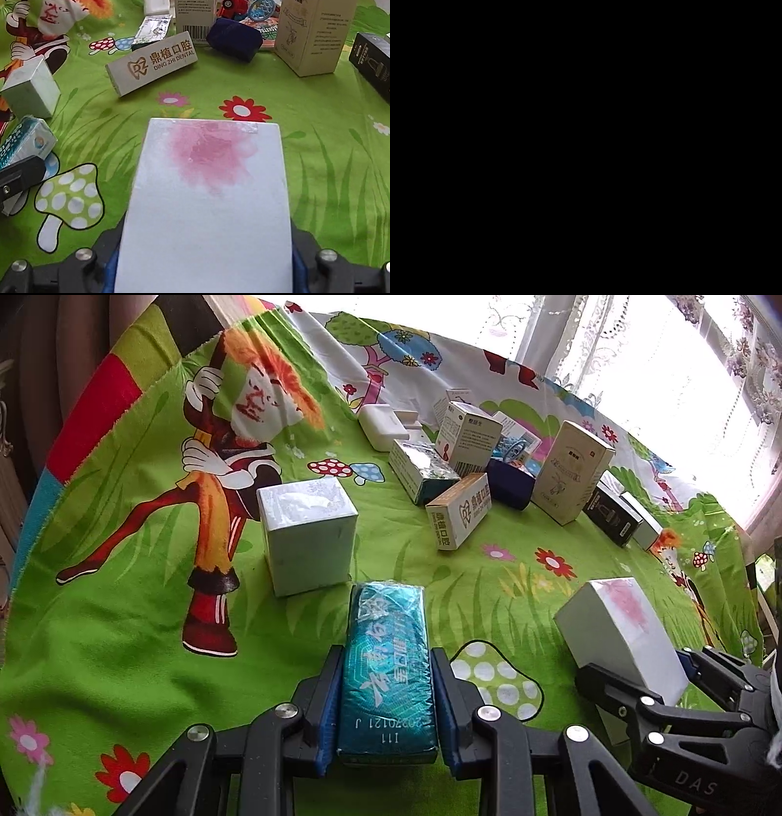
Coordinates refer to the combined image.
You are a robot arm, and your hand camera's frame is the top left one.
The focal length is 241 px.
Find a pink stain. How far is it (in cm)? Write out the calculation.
Pixel: (210, 153)
Edges: (171, 157), (249, 157)
Size in pixels = 249 - 171 = 78 px
Physical size ≈ 3.4 cm
Distance = focal length · physical size / size in pixels = 241 · 3.4 / 78 = 10.5 cm
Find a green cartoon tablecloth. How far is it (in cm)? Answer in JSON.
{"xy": [359, 198], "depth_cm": 13.3}
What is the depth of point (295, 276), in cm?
7.4
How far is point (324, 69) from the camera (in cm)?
21.1
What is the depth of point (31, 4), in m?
0.197
